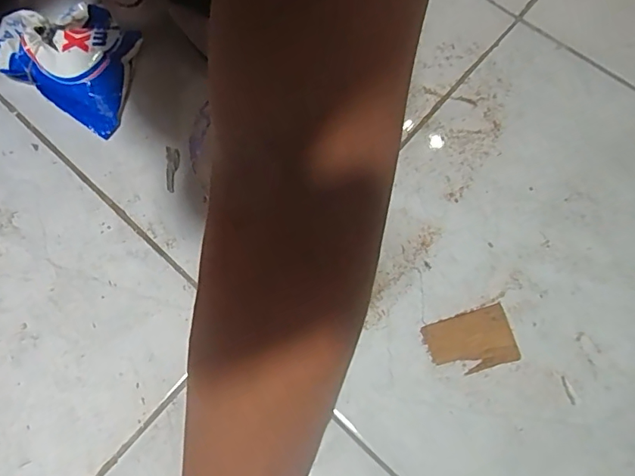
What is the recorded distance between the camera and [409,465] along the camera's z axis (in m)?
0.342

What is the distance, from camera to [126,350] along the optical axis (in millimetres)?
357

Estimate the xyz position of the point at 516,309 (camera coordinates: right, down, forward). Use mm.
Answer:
(154, 55, 374)

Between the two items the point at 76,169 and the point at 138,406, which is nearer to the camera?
the point at 138,406

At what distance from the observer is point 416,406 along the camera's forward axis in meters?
0.354

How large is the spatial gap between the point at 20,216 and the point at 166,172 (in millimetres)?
129

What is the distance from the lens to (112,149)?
0.402 m

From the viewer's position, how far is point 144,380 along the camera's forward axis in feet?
1.153

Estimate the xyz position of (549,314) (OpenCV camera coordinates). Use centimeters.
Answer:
(17.8, 5.8, 37.1)

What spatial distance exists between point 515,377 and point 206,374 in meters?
0.254

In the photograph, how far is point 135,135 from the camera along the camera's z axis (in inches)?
15.95

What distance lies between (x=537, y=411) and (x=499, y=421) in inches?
1.18

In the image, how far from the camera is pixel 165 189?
1.281ft

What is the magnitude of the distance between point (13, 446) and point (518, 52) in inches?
21.57

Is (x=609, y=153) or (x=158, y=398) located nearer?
(x=158, y=398)

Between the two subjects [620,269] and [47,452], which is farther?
[620,269]

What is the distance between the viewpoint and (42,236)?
0.377 meters

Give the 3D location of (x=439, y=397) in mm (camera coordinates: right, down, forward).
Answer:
(89, 117, 355)

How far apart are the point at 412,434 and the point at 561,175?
248 mm

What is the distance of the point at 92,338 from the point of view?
0.358m

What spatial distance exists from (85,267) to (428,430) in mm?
294
